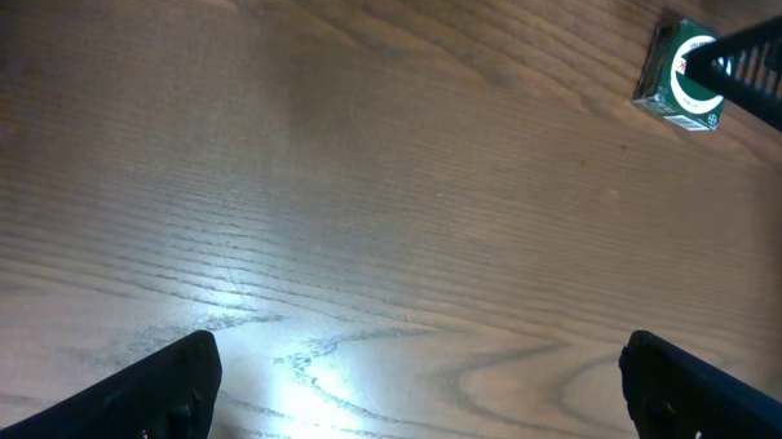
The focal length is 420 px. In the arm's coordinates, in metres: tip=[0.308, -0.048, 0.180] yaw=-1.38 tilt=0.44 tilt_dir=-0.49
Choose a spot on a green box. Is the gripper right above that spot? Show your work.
Green box: pixel (670, 97)
Going straight down, the gripper lands at: (332, 225)
Error right in the picture ~ 0.243 m
Error up in the picture ~ 0.091 m
Picture right, in the arm's axes = (cos(yaw), sin(yaw)) = (cos(-1.38), sin(-1.38)) = (0.190, -0.982)
Picture up, in the arm's axes = (-sin(yaw), cos(yaw)) = (0.982, 0.190)
Move = error right * picture right + error up * picture up = 0.243 * (0.190, -0.982) + 0.091 * (0.982, 0.190) = (0.136, -0.221) m
Target = tip + move = (0.308, -0.048) + (0.136, -0.221) = (0.444, -0.269) m
Length of the move = sqrt(0.136**2 + (-0.221)**2) = 0.259 m
Lined up (within 0.02 m)? 0.259 >= 0.02, so no
